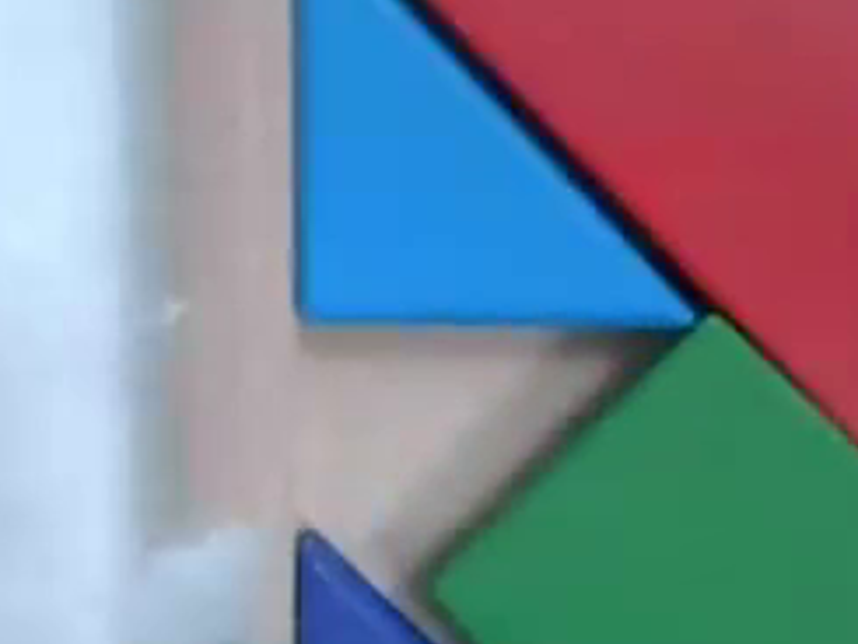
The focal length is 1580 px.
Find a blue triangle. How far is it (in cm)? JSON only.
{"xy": [439, 215], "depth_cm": 13.6}
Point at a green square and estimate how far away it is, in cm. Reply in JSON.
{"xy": [712, 593], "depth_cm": 13.9}
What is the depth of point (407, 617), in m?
0.148
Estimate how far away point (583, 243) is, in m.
0.135
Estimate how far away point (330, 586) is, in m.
0.142
